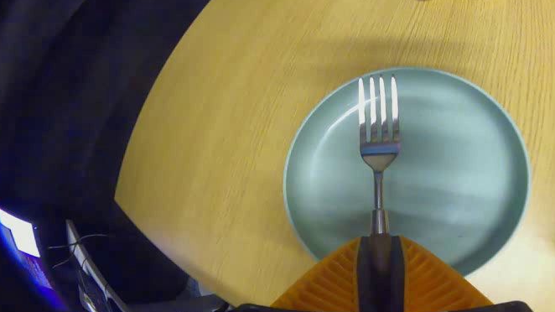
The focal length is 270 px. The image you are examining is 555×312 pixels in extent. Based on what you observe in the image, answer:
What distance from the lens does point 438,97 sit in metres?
0.20

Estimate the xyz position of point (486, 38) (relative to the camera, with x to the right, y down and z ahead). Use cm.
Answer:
(20.1, -14.0, 19.3)

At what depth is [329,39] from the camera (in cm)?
30.2

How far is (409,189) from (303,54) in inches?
8.71

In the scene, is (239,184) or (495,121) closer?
(495,121)

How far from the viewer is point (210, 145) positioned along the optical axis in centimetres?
35.9

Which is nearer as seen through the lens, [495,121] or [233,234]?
[495,121]

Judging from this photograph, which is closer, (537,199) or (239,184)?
(537,199)

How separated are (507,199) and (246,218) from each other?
0.26 m

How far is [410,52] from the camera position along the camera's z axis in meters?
0.24

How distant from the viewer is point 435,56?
22.2 cm

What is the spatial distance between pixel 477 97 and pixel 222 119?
0.30 m

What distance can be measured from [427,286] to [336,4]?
37.3 cm

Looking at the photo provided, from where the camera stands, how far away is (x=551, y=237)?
0.422 ft

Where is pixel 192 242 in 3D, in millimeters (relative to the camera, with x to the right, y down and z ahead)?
(-124, 130, 345)

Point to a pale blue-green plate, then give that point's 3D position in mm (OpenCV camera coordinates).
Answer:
(462,174), at (145, 20, 184)

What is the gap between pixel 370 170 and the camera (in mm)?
228

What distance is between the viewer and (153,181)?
16.76 inches

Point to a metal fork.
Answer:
[379,132]
